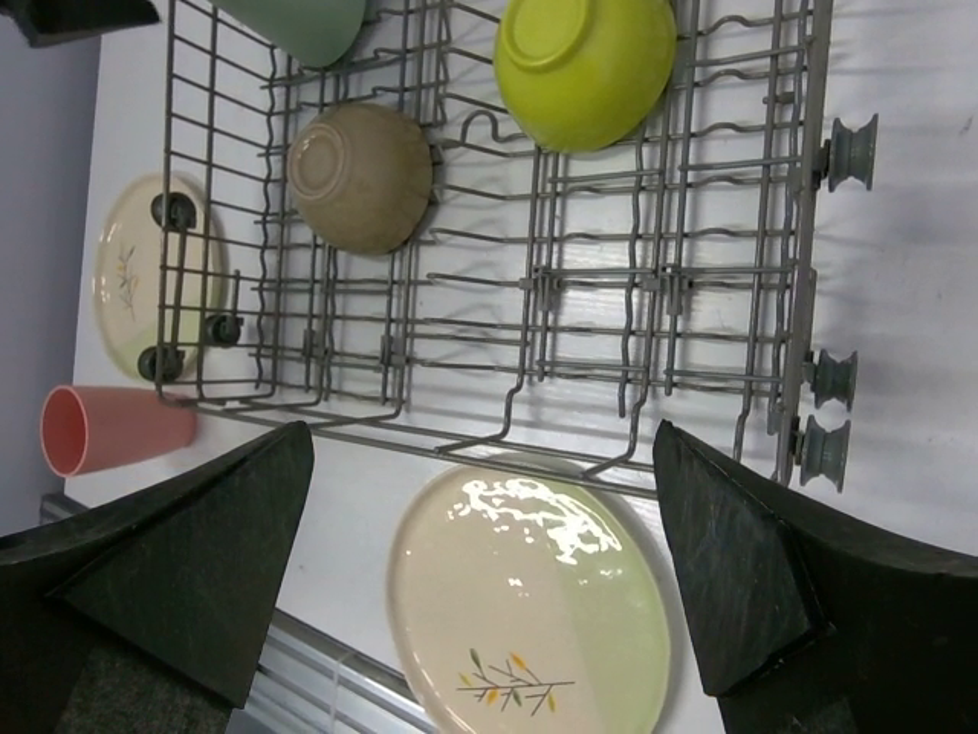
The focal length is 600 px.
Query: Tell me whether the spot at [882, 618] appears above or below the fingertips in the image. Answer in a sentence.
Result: In the image, the spot at [882, 618] is below the fingertips.
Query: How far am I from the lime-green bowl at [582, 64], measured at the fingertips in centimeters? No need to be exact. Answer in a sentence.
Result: The lime-green bowl at [582, 64] lies roughly 25 centimetres from the fingertips.
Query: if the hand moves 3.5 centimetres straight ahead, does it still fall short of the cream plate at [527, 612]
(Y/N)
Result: Y
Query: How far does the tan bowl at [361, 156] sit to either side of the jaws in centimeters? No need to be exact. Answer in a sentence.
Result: The off-center distance of the tan bowl at [361, 156] from the gripper centerline is 9 centimetres to the left.
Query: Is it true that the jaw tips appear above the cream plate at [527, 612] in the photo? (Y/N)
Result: Y.
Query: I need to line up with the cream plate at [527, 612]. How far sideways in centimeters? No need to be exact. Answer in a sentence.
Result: With respect to the gripper tips, the lateral displacement of the cream plate at [527, 612] is 2 centimetres to the right.
